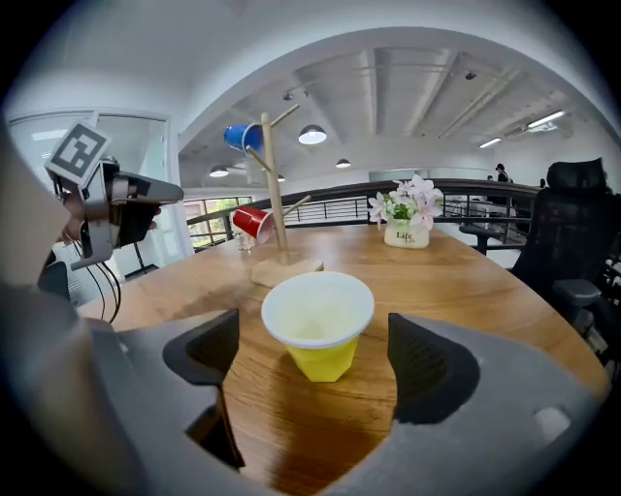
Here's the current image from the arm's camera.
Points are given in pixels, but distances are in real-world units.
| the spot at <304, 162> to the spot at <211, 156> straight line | 3.95m |
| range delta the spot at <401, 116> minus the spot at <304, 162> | -2.80m |
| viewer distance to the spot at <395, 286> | 0.21m |
